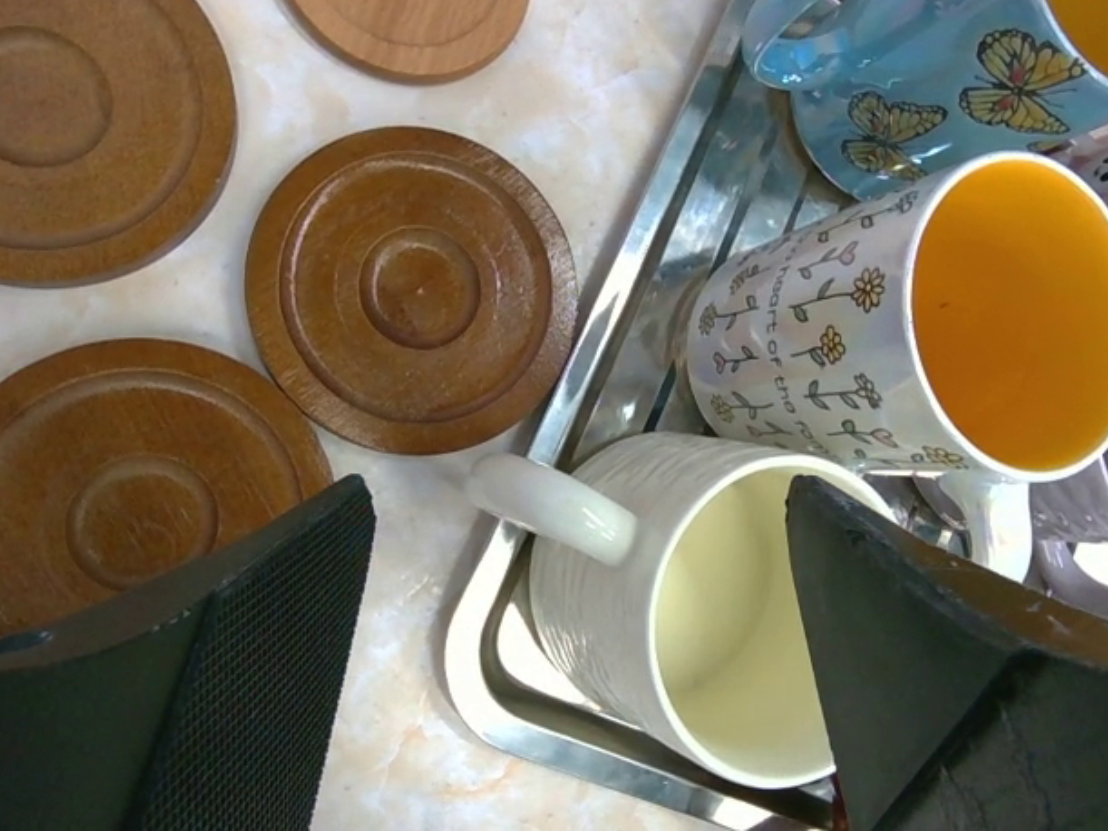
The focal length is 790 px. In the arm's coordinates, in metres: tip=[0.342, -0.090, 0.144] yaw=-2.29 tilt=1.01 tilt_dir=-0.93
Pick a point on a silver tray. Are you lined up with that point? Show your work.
Silver tray: at (650, 307)
Spot straight below the gripper: (503, 491)
Gap right in the image ≈ 0.070 m
Gap up in the image ≈ 0.068 m
Image right, in the arm's axes = (cos(yaw), sin(yaw)) = (cos(-2.29), sin(-2.29)) = (-0.659, -0.752)
Image up, in the arm's axes = (-sin(yaw), cos(yaw)) = (0.752, -0.659)
Move = gap right × image right + gap up × image up = 0.070 × (-0.659, -0.752) + 0.068 × (0.752, -0.659) = (0.005, -0.097) m
Goal = tip + move = (0.342, -0.090) + (0.005, -0.097) = (0.347, -0.187) m
Distance to move = √(0.005² + (-0.097)²) = 0.097 m
Lined up (within 0.02 m)? 0.097 ≥ 0.02, so no
